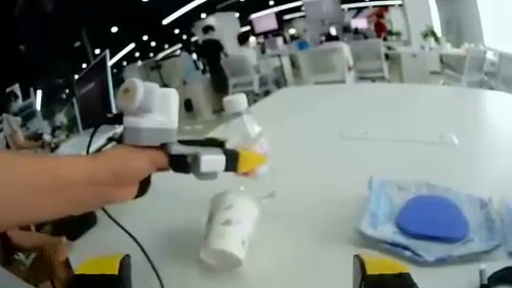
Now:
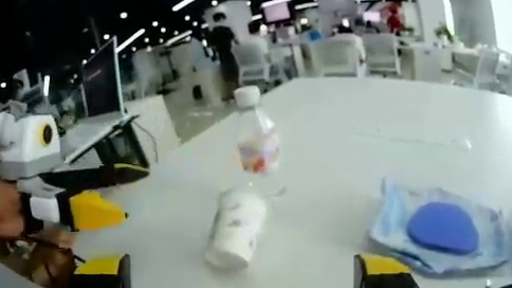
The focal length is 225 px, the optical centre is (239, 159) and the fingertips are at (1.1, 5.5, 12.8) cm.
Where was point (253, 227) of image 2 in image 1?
[245, 226]
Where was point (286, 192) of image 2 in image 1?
[276, 195]
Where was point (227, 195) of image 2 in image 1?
[220, 196]
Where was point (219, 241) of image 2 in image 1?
[213, 240]
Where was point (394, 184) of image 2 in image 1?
[381, 181]
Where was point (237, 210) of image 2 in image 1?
[230, 210]
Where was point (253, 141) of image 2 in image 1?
[242, 146]
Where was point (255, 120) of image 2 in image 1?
[243, 125]
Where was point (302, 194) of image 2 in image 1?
[292, 196]
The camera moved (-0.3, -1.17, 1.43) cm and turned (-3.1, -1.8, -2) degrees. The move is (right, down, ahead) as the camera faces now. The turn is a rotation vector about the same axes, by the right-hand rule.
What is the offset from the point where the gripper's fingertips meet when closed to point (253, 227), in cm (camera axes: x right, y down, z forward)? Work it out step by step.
Match in image 1: (245, 226)
Lens distortion: small
With the camera's turn undone = (245, 226) rotated by (3.1, 1.8, 2) degrees = (250, 213)
Parallax in y = 213 - 227 = -14 px
Pixels from centre = 213 - 159 = 54 px
Depth = (focal length * move down - pixels from centre * move ahead) / parallax = (225 * (-1.17) - 54 * 1.43) / (-14) = (-263.25 - 77.22) / (-14) = -340.47 / (-14) = 24.3 cm
Right of the camera ~ 1.5 cm
Down from the camera ~ 7.5 cm
From the fingertips = (right, down, depth) - fingertips = (1.5, 7.5, 24.3) - (1.1, 5.5, 12.8) = (0.4, 2.0, 11.5) cm
Between the fingers? no
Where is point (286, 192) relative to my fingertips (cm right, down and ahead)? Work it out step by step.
Match in image 1: (276, 195)
Lens distortion: small
With the camera's turn undone = (276, 195) rotated by (3.1, 1.8, 2) degrees = (282, 184)
Parallax in y = 184 - 192 = -8 px, too small to triangulate
Depth by eye ~ 36.1 cm
Right of the camera = (x - centre x) * depth / focal length = (286 - 239) * 36.1 / 225 = 7.5 cm
Down from the camera = (y - centre y) * depth / focal length = (192 - 159) * 36.1 / 225 = 5.3 cm
From the fingertips = (right, down, depth) - fingertips = (7.5, 5.3, 36.1) - (1.1, 5.5, 12.8) = (6.4, -0.2, 23.3) cm
Between the fingers? no
